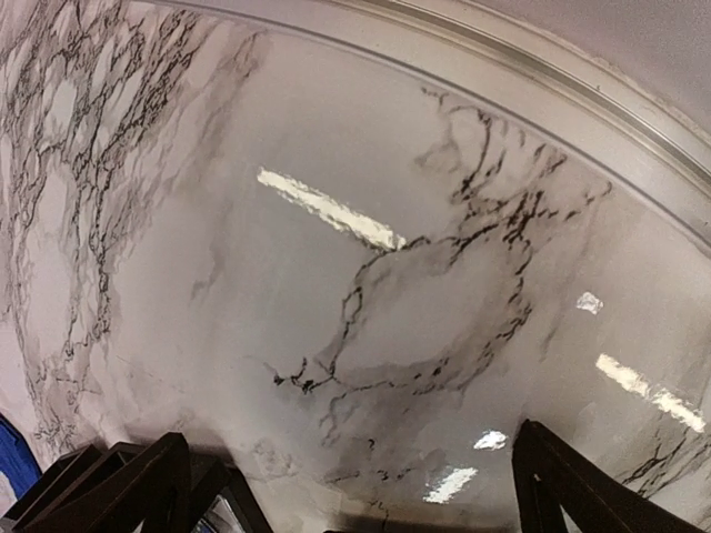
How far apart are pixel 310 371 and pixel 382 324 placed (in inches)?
1.09

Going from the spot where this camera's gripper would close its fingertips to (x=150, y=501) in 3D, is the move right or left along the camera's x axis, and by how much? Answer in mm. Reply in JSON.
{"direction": "left", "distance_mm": 46}

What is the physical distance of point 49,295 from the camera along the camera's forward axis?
0.500 ft

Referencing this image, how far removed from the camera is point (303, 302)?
107 mm

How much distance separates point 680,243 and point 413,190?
0.073m

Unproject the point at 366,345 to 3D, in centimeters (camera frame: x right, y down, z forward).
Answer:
(0.5, 2.3, 10.4)

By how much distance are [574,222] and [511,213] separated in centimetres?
1.6

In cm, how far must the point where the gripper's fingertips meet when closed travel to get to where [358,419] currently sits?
1.7

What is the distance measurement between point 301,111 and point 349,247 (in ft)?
0.126

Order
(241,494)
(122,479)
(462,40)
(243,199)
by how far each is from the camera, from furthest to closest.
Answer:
1. (241,494)
2. (243,199)
3. (462,40)
4. (122,479)

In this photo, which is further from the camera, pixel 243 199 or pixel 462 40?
pixel 243 199

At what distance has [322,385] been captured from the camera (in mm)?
111

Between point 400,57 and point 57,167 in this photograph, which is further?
point 57,167

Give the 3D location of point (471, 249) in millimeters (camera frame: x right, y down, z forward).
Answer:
(31, -4, 90)

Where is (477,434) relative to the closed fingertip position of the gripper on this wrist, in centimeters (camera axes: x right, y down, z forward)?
(3.7, -0.2, 0.6)

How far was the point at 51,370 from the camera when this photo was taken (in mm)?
169

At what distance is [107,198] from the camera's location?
125mm

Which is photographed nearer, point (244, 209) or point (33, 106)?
point (244, 209)

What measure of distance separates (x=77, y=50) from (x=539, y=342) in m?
0.201

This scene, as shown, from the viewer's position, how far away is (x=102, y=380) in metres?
0.150

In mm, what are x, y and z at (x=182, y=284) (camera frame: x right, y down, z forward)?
(-54, 7, 120)

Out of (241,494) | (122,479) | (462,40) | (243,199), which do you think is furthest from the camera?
(241,494)

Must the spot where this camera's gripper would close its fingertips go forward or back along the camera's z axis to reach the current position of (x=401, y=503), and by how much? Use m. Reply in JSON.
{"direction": "forward", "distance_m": 0.019}

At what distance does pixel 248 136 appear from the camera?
10.2cm

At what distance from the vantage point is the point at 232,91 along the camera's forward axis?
10.0 cm

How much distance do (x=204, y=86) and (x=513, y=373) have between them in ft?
0.398

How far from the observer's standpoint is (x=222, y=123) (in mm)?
103
